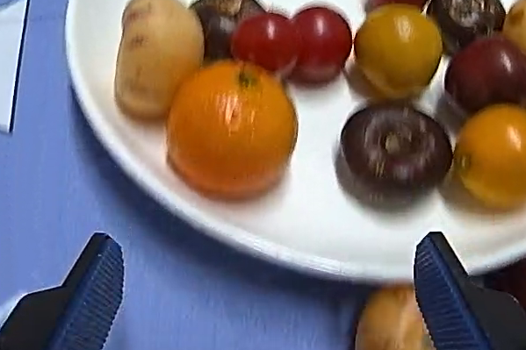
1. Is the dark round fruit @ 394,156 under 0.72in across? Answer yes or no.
no
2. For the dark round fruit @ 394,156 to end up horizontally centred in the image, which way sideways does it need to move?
left
